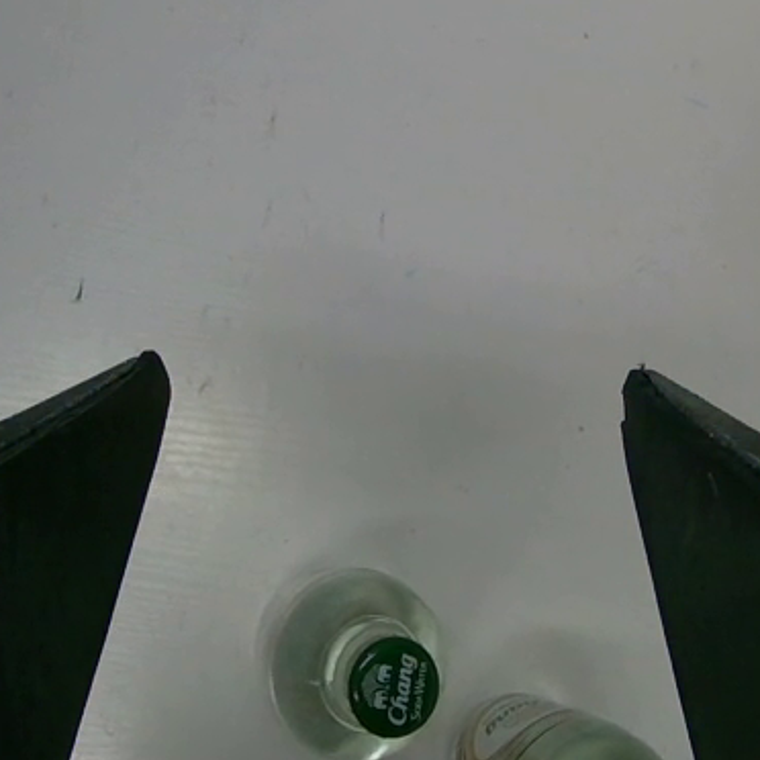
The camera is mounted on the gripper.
- Estimate the distance from the fingertips to the green cap. Give it in centimeters. No need to be exact. Don't use digits.
- twelve centimetres
